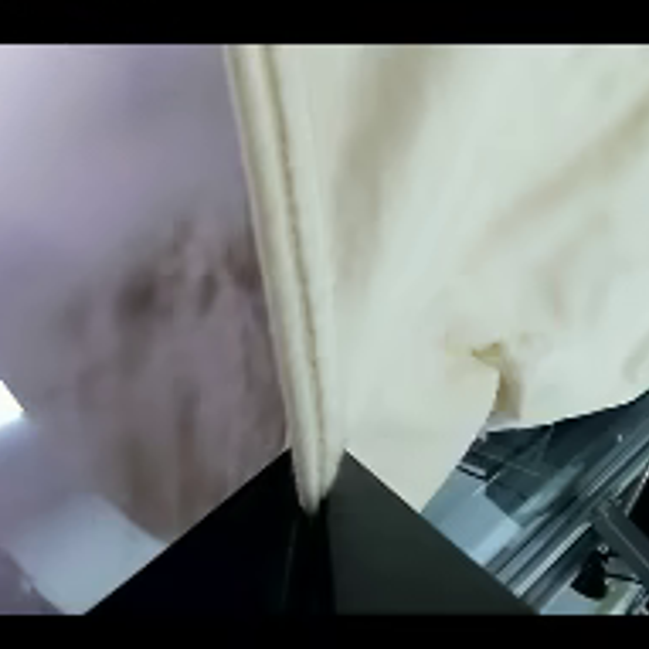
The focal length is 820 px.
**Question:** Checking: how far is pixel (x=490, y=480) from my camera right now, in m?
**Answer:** About 0.566 m from the camera.

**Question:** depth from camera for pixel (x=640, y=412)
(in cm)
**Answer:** 75.5 cm from the camera.

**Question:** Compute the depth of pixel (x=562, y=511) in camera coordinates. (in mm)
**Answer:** That's 677 mm.

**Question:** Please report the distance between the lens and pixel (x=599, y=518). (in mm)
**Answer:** 682 mm from the camera.

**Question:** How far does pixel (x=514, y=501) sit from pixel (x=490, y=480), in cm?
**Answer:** Around 2.5 cm.

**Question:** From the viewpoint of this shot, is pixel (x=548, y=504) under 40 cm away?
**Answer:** no

